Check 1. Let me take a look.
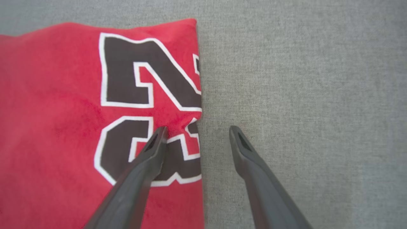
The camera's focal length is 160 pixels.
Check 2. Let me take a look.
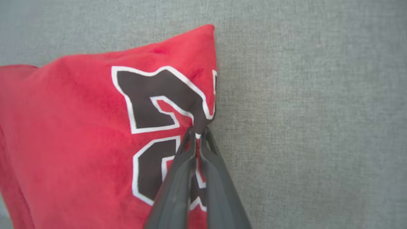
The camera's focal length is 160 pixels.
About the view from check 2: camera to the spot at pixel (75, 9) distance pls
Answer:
Roughly 5.9 in.
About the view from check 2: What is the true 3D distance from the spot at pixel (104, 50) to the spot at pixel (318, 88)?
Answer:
Roughly 6.6 in.
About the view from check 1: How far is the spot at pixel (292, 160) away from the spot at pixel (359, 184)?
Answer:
Roughly 1.7 in.
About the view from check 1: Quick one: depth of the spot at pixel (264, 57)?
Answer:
Roughly 4.4 in.
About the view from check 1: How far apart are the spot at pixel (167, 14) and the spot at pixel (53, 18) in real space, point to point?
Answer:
Roughly 5.1 in.
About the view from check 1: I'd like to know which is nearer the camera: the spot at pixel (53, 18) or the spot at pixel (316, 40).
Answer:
The spot at pixel (316, 40).
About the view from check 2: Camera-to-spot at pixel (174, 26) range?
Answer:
Roughly 4.8 in.
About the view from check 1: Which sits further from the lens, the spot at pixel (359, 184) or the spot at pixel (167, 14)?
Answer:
The spot at pixel (167, 14).
